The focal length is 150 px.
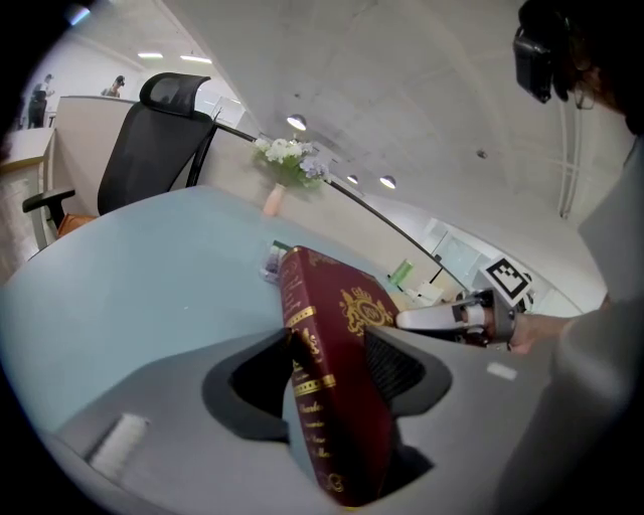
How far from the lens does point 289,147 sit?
446 mm

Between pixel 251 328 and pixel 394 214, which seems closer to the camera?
pixel 251 328

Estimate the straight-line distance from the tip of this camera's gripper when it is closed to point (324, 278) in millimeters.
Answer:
41

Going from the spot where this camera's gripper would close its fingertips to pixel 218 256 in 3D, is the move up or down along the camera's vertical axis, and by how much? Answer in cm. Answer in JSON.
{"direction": "up", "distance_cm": 4.9}

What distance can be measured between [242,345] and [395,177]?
6.261 meters

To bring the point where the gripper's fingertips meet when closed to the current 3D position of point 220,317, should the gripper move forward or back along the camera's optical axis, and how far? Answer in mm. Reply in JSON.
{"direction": "forward", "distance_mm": 52}

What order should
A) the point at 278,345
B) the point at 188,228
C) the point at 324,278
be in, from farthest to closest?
the point at 188,228 > the point at 324,278 > the point at 278,345

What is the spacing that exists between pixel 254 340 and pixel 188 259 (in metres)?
0.229

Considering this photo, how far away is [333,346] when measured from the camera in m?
0.095

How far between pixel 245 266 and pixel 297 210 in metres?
0.468

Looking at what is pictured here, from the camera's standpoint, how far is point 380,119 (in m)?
2.782

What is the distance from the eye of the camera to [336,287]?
13.2 cm

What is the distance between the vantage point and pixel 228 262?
252 mm

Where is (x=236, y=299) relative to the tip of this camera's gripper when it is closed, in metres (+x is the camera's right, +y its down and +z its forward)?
(-0.137, 0.012, 0.090)

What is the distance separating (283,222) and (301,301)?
21.60 inches

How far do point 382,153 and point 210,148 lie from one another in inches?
200.17

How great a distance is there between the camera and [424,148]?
288.3 centimetres

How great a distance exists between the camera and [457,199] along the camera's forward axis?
9.618 feet

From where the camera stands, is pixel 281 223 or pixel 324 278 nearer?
pixel 324 278

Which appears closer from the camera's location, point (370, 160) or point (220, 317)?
point (220, 317)

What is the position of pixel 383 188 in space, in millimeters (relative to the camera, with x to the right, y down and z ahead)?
(2396, -2708, 5673)

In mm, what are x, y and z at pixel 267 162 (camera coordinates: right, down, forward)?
(-233, -372, 533)

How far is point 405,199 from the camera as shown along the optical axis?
4.656 m

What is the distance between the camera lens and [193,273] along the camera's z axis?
18.5 cm

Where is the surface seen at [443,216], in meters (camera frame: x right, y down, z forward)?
(3.112, -1.004, 3.343)

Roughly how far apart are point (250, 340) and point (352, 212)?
74.8cm

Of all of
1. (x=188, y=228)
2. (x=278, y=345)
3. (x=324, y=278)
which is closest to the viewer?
(x=278, y=345)
